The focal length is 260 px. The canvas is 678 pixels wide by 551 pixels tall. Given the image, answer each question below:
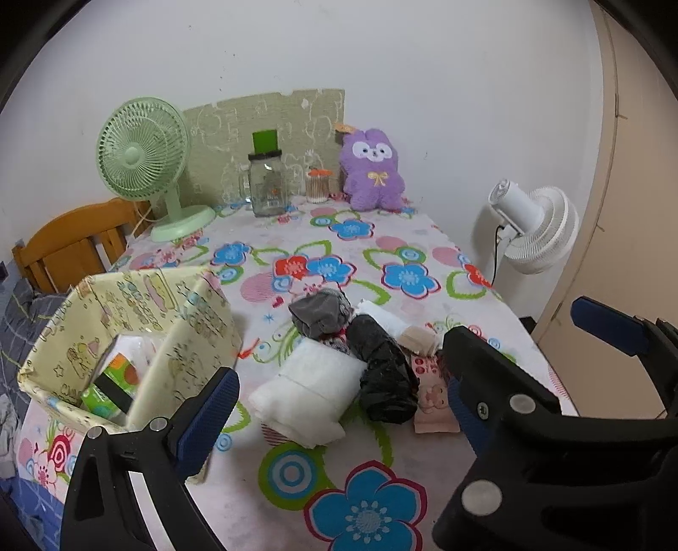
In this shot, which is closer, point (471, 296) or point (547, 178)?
point (471, 296)

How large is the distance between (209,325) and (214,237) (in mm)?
346

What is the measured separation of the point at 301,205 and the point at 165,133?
348mm

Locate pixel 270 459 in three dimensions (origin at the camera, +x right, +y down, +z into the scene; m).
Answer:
(-0.054, 0.125, 0.167)

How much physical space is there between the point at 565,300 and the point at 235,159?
4.701ft

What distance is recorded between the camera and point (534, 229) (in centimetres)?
55.6

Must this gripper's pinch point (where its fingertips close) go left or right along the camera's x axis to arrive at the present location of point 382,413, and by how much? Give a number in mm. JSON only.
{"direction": "right", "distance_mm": 30}

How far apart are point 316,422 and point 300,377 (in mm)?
42

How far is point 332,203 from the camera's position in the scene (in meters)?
0.582

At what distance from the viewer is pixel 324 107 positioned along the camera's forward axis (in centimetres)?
51.0

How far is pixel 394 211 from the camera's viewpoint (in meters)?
0.545

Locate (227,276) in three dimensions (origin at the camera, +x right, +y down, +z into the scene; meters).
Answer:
(-0.168, -0.029, 0.357)

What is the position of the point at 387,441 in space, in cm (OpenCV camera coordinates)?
(3.6, 11.4, 18.1)

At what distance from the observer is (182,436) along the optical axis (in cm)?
6.2

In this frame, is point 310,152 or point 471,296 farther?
point 310,152

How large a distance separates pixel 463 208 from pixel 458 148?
197 mm

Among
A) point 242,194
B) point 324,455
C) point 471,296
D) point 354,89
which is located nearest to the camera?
point 324,455

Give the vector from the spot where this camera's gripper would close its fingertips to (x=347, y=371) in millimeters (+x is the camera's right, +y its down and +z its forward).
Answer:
(5, 26, 76)

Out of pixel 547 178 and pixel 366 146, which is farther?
pixel 547 178

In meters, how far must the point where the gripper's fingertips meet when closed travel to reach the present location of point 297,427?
0.076

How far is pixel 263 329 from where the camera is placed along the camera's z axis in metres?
0.277

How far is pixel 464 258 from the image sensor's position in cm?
39.3

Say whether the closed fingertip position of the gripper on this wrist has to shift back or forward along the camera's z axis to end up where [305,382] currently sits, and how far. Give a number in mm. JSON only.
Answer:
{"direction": "forward", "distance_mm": 68}

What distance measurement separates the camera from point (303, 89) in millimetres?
472

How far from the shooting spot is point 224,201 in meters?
0.620

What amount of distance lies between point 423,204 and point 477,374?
73.1 centimetres

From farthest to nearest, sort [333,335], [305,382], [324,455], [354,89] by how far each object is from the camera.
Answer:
[354,89], [333,335], [305,382], [324,455]
